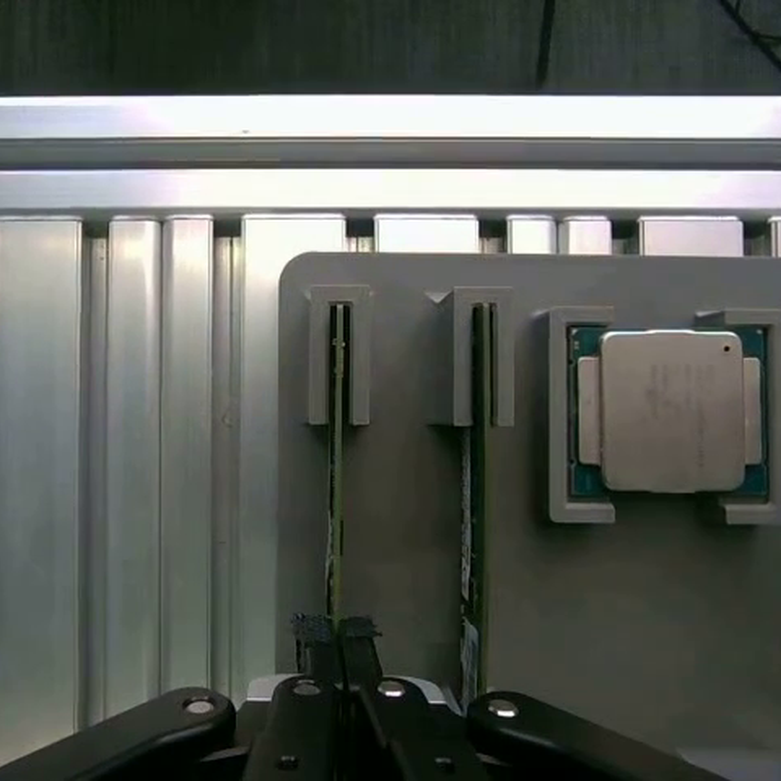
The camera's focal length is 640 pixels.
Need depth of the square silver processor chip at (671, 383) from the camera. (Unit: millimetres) about 169 millimetres
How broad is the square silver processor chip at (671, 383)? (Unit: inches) about 1.5 inches
